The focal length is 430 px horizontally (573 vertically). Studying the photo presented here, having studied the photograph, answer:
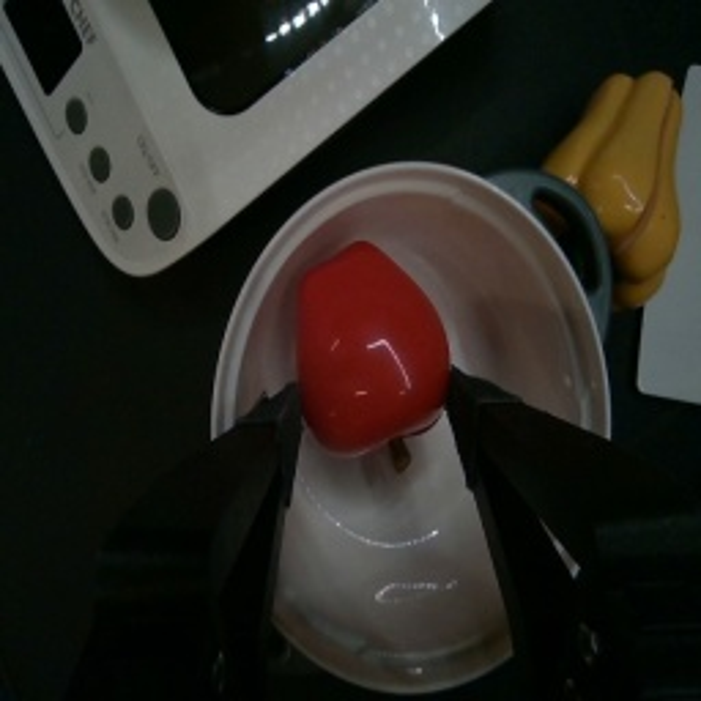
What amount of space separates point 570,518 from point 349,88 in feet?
0.385

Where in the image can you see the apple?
[371,349]

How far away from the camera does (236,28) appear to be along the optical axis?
142 millimetres

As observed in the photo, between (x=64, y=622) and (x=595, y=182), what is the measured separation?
0.244 m

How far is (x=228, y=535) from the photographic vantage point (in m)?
0.079

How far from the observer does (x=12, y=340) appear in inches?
6.82

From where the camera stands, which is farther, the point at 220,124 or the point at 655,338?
the point at 655,338

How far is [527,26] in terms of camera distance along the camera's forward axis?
7.08 inches

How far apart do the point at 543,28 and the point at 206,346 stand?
0.568 feet

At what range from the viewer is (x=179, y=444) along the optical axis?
0.579ft

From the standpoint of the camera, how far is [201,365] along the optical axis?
0.177 m

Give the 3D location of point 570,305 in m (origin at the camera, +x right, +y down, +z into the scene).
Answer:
(0.068, -0.010, 0.132)

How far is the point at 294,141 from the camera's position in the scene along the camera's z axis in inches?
5.64

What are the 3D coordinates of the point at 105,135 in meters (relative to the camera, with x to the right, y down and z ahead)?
(-0.084, -0.054, 0.145)

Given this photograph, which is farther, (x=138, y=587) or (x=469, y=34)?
(x=469, y=34)

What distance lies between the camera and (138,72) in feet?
0.461

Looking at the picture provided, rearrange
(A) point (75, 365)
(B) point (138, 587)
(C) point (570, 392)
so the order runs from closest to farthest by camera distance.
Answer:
(B) point (138, 587), (C) point (570, 392), (A) point (75, 365)

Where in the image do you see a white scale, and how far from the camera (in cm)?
(193, 105), 14.2 cm

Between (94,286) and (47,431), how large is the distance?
0.049m

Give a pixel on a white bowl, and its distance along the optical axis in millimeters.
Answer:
(538, 302), 141 millimeters
